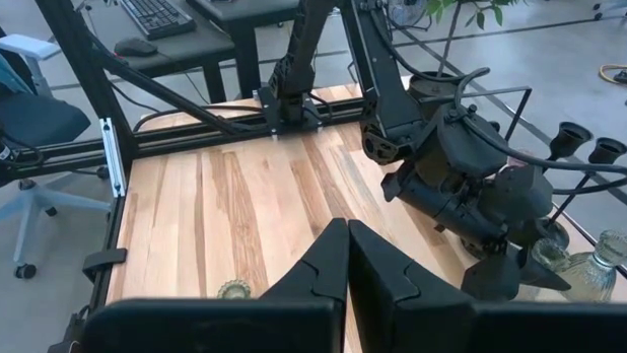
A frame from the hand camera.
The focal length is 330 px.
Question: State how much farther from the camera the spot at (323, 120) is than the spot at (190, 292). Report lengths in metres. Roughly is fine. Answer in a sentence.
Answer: Measured from the camera, the spot at (323, 120) sits behind the spot at (190, 292) by 0.31 metres.

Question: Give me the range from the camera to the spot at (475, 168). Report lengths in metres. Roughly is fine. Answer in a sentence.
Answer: In camera coordinates, the spot at (475, 168) has a depth of 0.30 metres.

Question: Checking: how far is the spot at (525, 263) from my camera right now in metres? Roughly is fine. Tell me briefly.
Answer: The camera depth at the spot at (525, 263) is 0.33 metres.

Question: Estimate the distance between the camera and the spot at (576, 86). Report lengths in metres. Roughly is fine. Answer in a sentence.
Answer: From where the picture was taken, the spot at (576, 86) is about 2.72 metres away.

